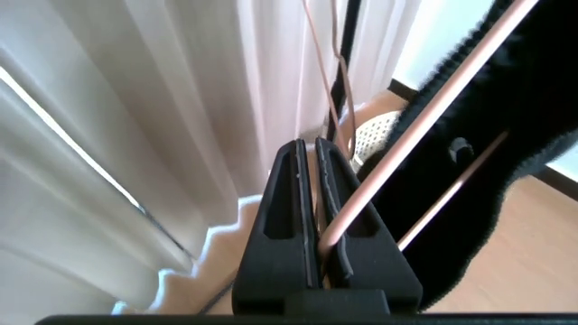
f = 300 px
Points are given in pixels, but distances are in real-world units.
Pixel column 273, row 79 to pixel column 227, row 139, how far? -> 21.4 centimeters
closer to camera: pixel column 144, row 106 or pixel column 273, row 79? -> pixel column 144, row 106
camera to pixel column 97, row 301 distance pls -> 87.7 centimeters
